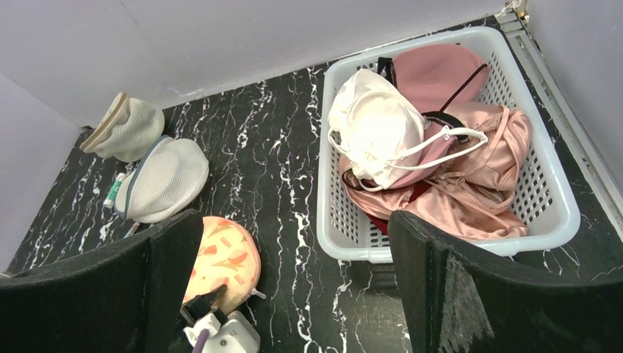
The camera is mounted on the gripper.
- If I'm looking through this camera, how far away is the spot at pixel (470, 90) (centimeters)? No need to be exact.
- 46 cm.
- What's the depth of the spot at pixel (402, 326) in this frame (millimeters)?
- 390 mm.
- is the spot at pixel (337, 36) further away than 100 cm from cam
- No.
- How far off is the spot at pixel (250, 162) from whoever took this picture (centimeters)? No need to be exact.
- 63 cm.
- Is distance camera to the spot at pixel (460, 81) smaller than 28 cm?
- No.
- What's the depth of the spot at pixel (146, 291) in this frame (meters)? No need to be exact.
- 0.10 m.
